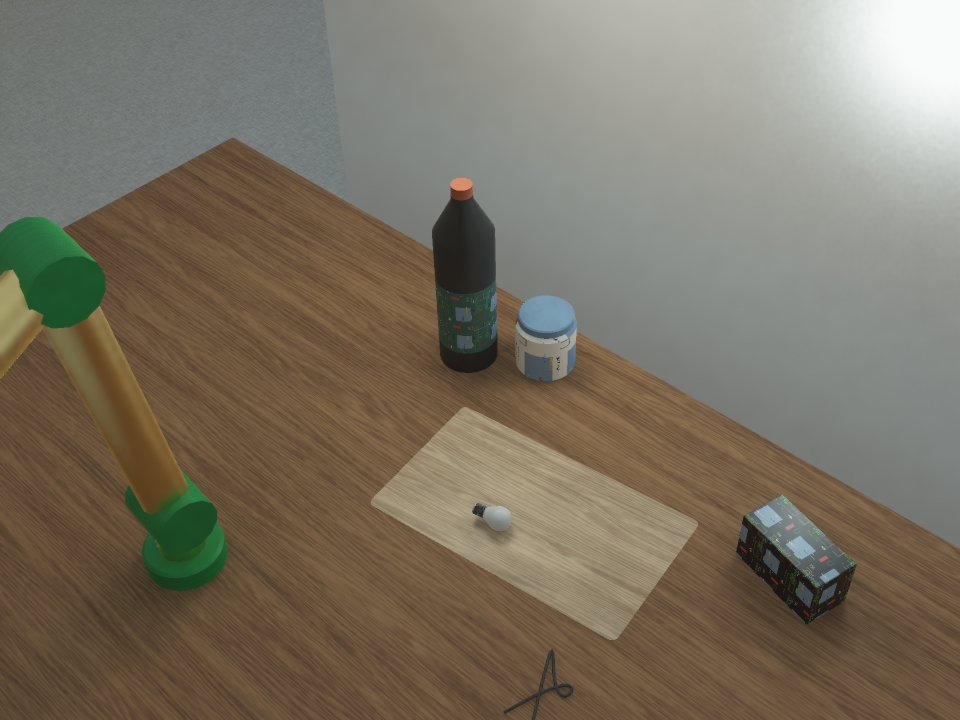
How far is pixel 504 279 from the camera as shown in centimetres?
233.1

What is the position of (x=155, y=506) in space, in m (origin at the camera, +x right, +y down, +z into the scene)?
(-0.385, 0.174, 1.377)

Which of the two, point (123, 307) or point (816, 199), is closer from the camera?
point (816, 199)

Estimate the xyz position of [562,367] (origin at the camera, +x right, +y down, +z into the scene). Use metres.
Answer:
(0.121, 0.011, 1.704)

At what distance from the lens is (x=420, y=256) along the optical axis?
1945mm

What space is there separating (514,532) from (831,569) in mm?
400

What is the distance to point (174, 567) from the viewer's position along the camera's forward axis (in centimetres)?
145.1

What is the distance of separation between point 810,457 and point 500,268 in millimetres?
713

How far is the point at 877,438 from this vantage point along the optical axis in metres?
1.857

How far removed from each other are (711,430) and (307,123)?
213.1 centimetres

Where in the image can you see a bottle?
(465, 282)

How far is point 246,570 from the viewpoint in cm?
148.8

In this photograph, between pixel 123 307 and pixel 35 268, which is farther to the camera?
pixel 123 307

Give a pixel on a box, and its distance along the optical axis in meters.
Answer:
(795, 559), 1.385 meters

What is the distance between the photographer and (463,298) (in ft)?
5.375

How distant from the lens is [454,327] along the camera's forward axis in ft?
5.516

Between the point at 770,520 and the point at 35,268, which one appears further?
the point at 770,520

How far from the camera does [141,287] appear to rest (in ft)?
6.251

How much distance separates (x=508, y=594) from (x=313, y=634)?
0.245 meters
